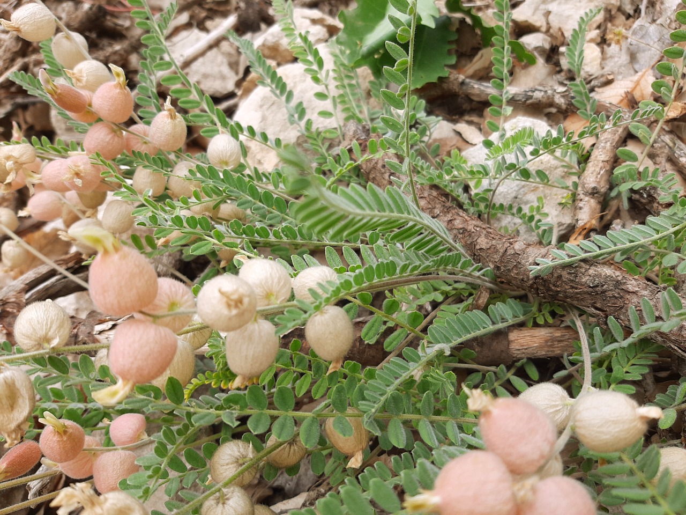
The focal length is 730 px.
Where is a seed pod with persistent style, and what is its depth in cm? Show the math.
Pixel: (351, 441)
Endpoints: (347, 411), (360, 464)
Apparent size = √((360 - 347)² + (464 - 411)²) = 55 px
Real size ≈ 2.0 cm
Distance from the camera = focal length · real size / apparent size = 730 · 2.0 / 55 = 26.5 cm
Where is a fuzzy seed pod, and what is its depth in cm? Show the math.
Pixel: (610, 420)
Endpoints: (572, 420), (661, 417)
Apparent size = √((661 - 572)² + (420 - 417)²) = 89 px
Real size ≈ 2.6 cm
Distance from the camera = focal length · real size / apparent size = 730 · 2.6 / 89 = 21.3 cm
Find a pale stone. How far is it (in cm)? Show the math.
Pixel: (527, 189)
Endpoints: (505, 124), (558, 232)
Apparent size = √((558 - 505)² + (232 - 124)²) = 120 px
Real size ≈ 6.3 cm
Distance from the camera = focal length · real size / apparent size = 730 · 6.3 / 120 = 38.3 cm
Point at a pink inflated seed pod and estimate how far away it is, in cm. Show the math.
Pixel: (514, 431)
Endpoints: (465, 388), (547, 459)
Apparent size = √((547 - 465)² + (459 - 388)²) = 108 px
Real size ≈ 2.9 cm
Distance from the camera = focal length · real size / apparent size = 730 · 2.9 / 108 = 19.6 cm
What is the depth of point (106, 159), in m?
0.332
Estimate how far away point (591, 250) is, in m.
0.285
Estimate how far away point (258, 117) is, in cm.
45.1
